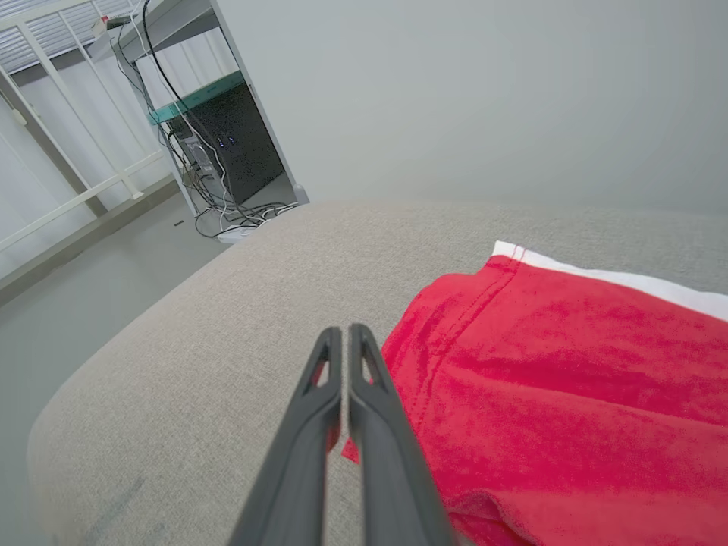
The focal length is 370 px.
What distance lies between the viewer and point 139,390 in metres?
0.322

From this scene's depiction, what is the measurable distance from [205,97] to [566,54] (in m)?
1.174

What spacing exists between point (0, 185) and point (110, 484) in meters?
2.302

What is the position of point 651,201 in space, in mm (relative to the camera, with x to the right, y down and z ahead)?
(409, -102, 550)

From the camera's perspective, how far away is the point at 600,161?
55.8 centimetres

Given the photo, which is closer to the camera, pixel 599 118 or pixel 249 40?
pixel 599 118

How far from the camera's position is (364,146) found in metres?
0.809

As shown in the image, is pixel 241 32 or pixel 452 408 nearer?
pixel 452 408

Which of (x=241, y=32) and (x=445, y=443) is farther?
(x=241, y=32)

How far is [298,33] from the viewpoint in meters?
0.726

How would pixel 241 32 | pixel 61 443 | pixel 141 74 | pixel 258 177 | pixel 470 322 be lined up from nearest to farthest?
pixel 470 322
pixel 61 443
pixel 241 32
pixel 141 74
pixel 258 177

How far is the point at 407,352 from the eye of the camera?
0.178 meters

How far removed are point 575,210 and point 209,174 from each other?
4.658 ft

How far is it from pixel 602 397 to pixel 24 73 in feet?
8.322

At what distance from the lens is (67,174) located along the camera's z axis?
6.264 feet

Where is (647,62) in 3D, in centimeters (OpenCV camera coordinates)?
(34.1, -25.4, 45.9)

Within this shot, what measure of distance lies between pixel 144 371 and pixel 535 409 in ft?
1.109

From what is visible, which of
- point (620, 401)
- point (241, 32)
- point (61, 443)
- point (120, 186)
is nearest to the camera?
point (620, 401)

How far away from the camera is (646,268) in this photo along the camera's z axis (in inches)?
10.44

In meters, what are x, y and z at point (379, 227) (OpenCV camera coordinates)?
(0.017, -0.052, 0.434)

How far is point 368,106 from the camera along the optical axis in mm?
739

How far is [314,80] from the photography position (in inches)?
30.56

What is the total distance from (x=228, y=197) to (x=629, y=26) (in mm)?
1352
